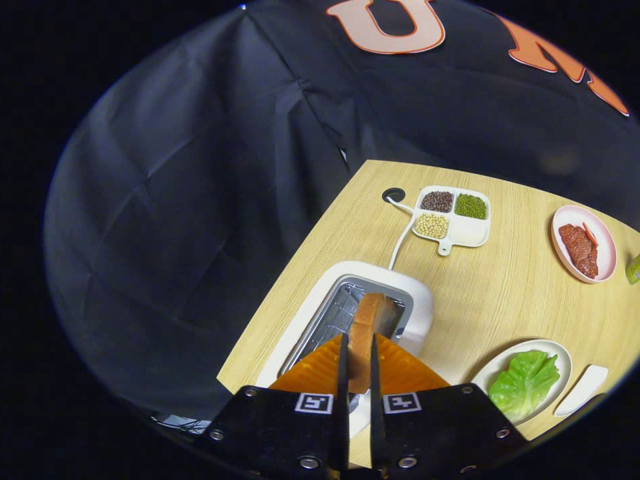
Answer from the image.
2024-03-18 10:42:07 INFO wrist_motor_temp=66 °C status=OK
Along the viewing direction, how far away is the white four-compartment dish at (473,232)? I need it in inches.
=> 13.0 in
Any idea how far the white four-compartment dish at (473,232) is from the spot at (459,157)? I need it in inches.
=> 15.4 in
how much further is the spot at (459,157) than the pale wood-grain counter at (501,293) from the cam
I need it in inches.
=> 11.4 in
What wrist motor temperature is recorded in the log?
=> The recorded wrist motor temperature is 66 °C.
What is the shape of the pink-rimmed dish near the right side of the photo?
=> The dish is oval.
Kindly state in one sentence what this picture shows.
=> The picture shows a gripper holding a slice of bread above a white toaster, with several dishes of food on the same wooden surface.
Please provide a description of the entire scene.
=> A gripper with orange fingers holds a slice of bread over a white toaster on a pale wood-grain surface. Nearby are a divided white dish of beans or grains, a dish of reddish-brown food, and a dish with a green leaf. Dark fabric covers the background, with parts of large letters visible at the top.
